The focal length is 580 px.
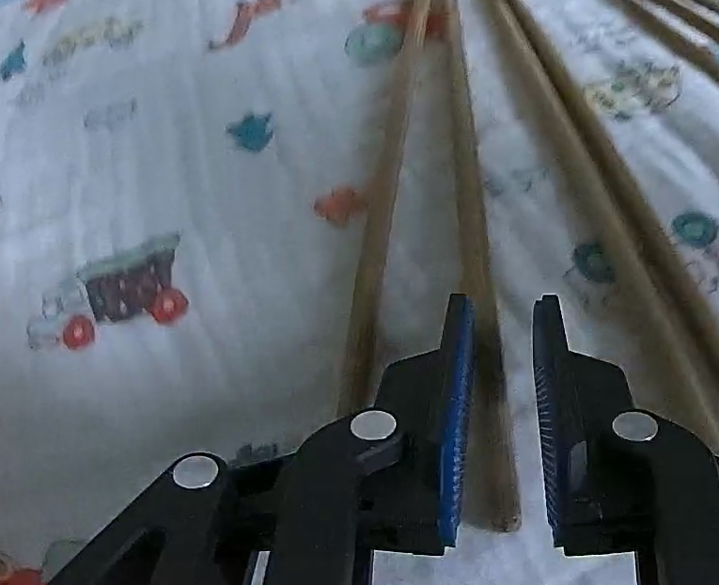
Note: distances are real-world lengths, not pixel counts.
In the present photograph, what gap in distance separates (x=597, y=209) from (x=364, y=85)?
0.290 feet

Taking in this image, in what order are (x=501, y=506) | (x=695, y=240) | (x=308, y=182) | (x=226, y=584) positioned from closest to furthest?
(x=226, y=584)
(x=501, y=506)
(x=695, y=240)
(x=308, y=182)

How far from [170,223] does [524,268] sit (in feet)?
0.34

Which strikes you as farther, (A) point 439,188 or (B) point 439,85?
(B) point 439,85

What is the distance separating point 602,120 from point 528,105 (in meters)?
0.03

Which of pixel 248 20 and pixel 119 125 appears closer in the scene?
pixel 119 125

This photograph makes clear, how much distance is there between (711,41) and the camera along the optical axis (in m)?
0.18

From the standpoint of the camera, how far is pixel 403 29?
19.9 cm

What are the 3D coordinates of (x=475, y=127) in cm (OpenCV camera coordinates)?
(3.5, -5.1, 17.1)

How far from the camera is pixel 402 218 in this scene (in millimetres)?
158

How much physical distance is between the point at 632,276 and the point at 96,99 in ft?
0.65

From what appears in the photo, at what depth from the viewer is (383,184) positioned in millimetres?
163

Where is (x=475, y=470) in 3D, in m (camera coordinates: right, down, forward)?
(0.024, 0.040, 0.124)

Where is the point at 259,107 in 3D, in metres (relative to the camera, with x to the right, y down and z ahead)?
(-0.035, -0.060, 0.186)

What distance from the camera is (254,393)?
139 mm

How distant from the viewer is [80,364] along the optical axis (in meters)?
0.15

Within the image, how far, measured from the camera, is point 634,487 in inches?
2.79

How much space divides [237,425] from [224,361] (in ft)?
0.06

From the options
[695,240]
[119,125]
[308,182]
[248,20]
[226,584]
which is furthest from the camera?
[248,20]

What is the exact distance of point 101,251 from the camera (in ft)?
0.54

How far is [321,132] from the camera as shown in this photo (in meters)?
0.18

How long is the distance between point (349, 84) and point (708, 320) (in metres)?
0.14
